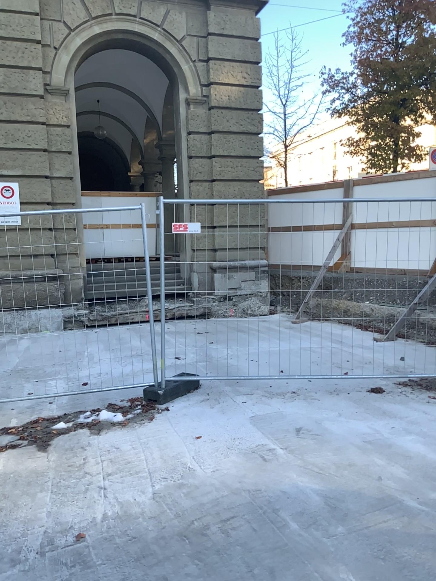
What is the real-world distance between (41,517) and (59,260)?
250cm

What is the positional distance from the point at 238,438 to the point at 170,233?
6.83 ft

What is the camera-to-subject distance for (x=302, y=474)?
3137 mm

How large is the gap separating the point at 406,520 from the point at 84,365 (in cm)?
336

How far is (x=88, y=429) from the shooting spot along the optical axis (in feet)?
13.7

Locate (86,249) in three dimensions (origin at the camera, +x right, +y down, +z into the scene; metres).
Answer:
(-1.29, -0.34, 4.74)

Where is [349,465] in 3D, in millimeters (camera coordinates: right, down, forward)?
(889, 1214, 3230)

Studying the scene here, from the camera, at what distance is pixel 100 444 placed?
3828mm

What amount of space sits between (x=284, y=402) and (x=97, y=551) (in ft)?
8.15

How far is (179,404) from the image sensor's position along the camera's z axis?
4.69 m

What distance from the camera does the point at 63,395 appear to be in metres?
4.84

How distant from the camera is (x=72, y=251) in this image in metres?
4.72

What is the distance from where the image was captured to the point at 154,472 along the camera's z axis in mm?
3307

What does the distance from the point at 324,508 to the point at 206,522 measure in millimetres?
672

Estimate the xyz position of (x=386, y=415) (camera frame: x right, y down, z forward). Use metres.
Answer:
(1.46, 1.14, 4.17)

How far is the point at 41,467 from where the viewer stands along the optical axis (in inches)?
138

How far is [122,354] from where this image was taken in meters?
4.95

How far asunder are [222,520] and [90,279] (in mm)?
2770
